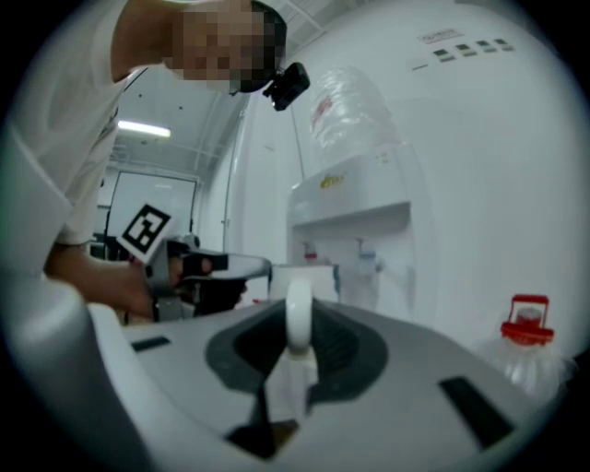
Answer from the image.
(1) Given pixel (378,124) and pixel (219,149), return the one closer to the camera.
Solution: Pixel (378,124).
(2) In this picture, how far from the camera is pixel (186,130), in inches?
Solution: 86.6 inches.
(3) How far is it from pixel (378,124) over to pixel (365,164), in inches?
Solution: 6.4 inches.
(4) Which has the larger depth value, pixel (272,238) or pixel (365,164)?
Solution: Pixel (272,238).
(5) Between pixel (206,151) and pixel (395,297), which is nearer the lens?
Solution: Pixel (395,297).
